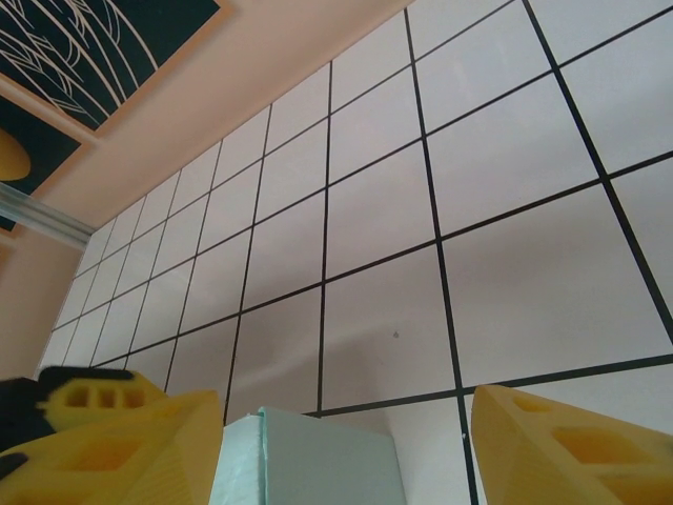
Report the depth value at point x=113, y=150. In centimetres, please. 67.1 cm.
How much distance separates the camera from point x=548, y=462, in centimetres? 6.1 cm.
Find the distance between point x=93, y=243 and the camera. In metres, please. 0.775 m.
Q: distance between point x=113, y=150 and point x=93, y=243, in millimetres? 203 mm.
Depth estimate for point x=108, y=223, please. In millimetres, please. 766 mm.
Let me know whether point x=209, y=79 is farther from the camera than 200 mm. Yep.
